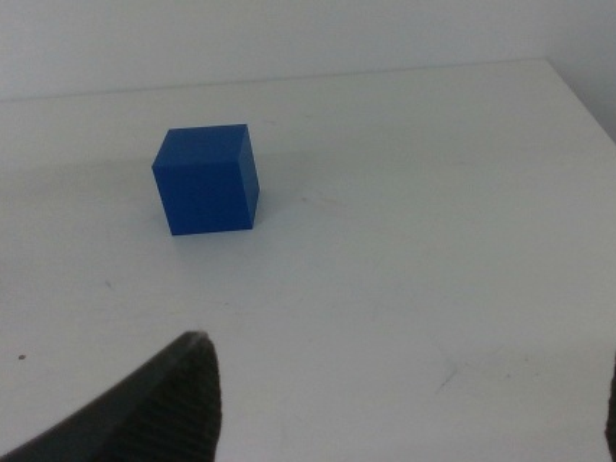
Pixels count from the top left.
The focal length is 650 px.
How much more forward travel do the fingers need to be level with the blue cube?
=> about 271 millimeters
